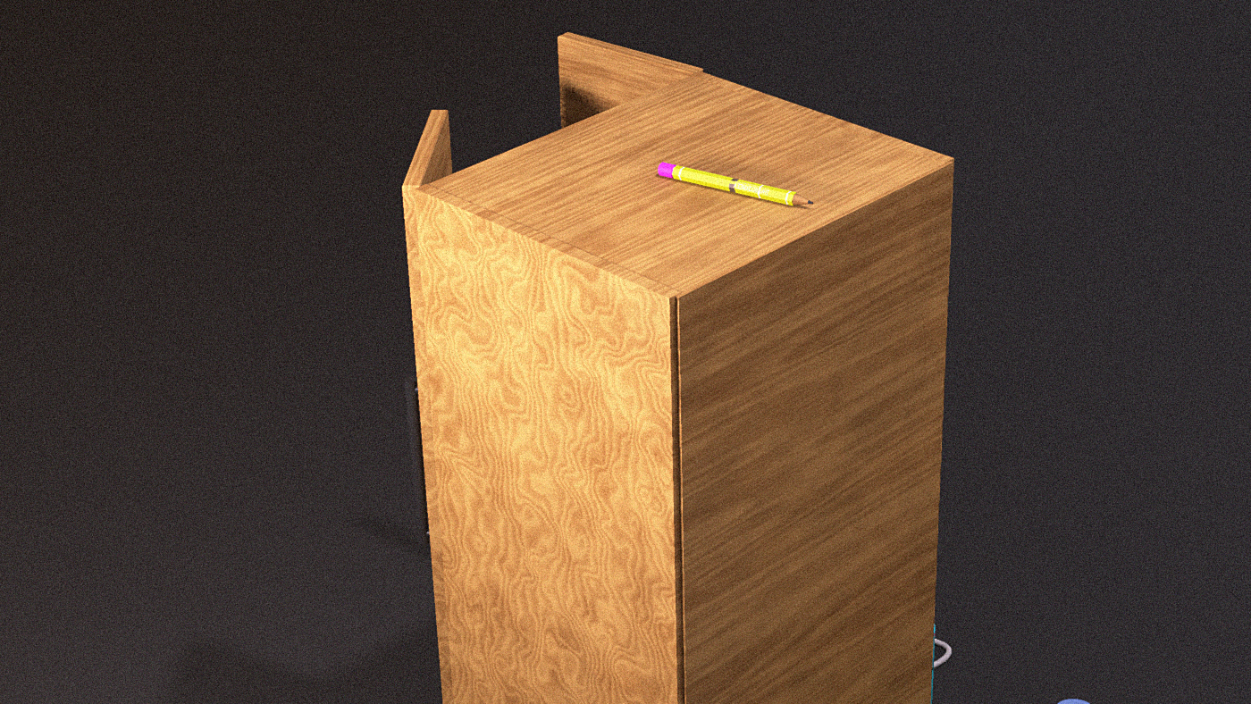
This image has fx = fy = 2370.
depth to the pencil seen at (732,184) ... 180 centimeters
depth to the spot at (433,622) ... 244 centimeters
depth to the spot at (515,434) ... 185 centimeters
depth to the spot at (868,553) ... 194 centimeters
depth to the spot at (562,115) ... 214 centimeters
